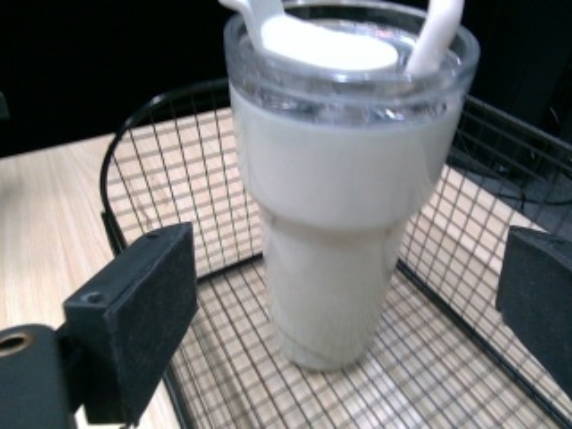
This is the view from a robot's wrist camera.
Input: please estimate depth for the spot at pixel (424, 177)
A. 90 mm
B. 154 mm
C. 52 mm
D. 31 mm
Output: B
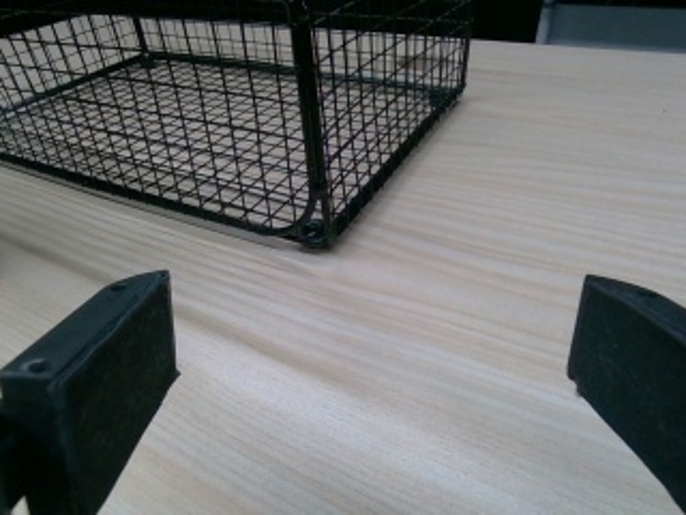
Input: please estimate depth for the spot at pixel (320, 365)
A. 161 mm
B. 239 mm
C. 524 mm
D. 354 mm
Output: A
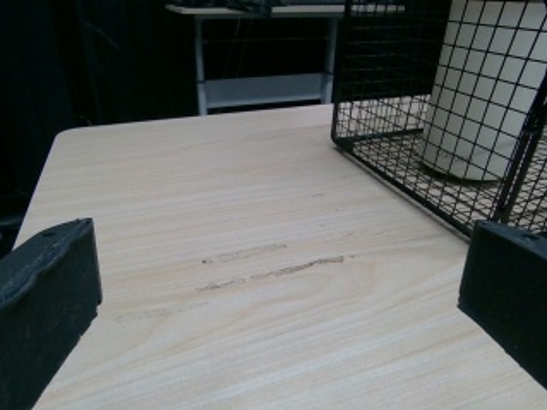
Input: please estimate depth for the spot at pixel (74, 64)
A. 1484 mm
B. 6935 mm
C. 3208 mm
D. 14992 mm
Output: A
